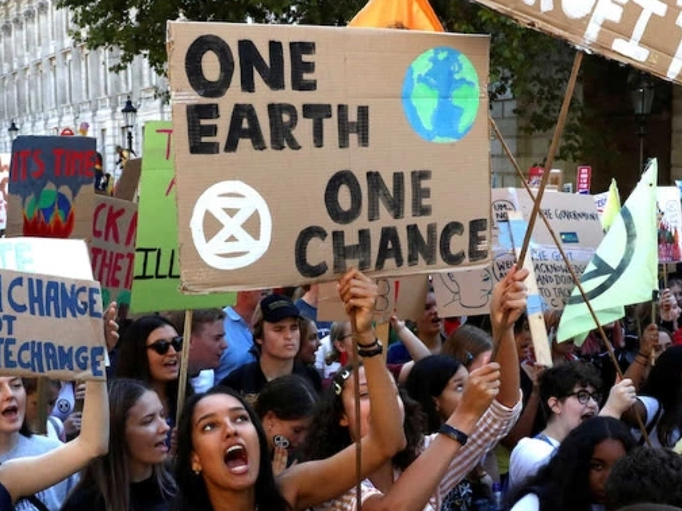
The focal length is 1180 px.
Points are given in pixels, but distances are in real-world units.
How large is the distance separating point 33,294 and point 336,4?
15.7 m

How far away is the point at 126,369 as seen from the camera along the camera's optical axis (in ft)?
17.0

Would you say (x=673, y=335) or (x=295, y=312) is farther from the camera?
(x=673, y=335)

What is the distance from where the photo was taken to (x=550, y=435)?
183 inches

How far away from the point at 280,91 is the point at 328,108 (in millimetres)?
153

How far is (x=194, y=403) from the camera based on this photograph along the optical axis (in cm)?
331

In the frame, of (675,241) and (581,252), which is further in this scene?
(675,241)

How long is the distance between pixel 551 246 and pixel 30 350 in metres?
4.13

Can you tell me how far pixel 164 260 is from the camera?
556cm

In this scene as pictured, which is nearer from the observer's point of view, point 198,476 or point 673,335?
point 198,476

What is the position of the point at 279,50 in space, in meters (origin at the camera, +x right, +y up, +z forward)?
(-0.17, 0.58, 3.33)

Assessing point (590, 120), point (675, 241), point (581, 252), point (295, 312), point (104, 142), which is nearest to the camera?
point (295, 312)

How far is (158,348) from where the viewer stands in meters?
5.15

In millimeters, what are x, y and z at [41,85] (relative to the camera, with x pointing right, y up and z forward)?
(-17171, 9730, 67251)

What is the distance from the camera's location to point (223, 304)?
5.45m

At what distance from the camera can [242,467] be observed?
3.18 m

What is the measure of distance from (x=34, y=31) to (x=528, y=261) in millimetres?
65468

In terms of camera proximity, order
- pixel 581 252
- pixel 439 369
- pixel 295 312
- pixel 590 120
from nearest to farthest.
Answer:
pixel 439 369 → pixel 295 312 → pixel 581 252 → pixel 590 120

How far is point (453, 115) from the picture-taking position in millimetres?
3603

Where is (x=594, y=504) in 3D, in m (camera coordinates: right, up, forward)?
(0.81, -0.79, 3.75)

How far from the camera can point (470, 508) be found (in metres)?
4.71

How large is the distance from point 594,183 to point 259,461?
71.6ft

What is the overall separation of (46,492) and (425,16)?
7.45 ft
